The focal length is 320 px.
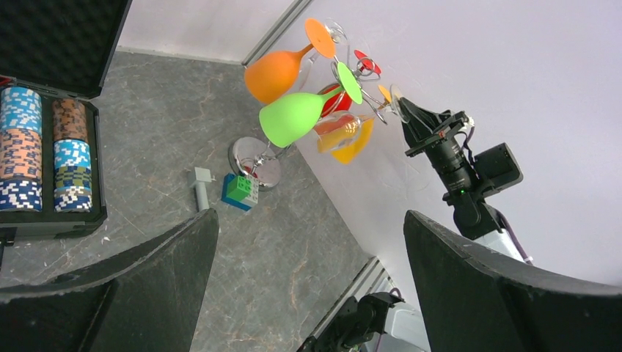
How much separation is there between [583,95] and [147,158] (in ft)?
2.85

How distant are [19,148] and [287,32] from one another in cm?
74.5

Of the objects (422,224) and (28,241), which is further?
(28,241)

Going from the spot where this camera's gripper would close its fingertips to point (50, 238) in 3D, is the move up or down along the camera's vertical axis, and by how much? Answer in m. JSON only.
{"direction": "down", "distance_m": 0.061}

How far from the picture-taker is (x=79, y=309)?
60mm

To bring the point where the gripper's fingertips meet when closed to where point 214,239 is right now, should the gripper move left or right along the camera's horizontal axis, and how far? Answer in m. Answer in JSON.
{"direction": "left", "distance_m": 0.044}

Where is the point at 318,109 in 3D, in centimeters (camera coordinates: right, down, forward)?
(0.5, -11.6, 54.4)

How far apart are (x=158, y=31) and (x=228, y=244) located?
0.50m

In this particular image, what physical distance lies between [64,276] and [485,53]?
83.4cm

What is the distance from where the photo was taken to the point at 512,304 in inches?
2.67

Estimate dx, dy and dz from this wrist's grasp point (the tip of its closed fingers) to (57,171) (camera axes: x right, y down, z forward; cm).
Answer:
(-33.1, -2.5, 25.4)

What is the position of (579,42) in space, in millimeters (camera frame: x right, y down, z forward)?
(530, -271, 630)

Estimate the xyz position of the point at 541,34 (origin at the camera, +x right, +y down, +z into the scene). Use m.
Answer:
(0.473, -0.298, 0.657)

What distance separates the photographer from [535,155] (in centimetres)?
70.7

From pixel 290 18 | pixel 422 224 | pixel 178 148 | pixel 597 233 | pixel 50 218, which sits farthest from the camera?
pixel 290 18

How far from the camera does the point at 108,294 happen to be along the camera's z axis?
0.07 metres

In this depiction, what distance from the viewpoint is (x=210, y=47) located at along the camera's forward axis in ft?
2.79

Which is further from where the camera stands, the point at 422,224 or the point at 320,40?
the point at 320,40

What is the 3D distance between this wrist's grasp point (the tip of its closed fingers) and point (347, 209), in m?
0.80

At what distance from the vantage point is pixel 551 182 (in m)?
0.70

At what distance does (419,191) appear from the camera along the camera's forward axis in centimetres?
85.4

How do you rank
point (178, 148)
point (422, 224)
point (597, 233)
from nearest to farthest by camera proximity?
1. point (422, 224)
2. point (178, 148)
3. point (597, 233)

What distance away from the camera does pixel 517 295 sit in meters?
0.07

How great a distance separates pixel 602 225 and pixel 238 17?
3.203 ft

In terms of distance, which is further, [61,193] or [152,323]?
[61,193]

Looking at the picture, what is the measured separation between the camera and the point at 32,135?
39.7 centimetres

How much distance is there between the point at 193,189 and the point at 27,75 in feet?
0.95
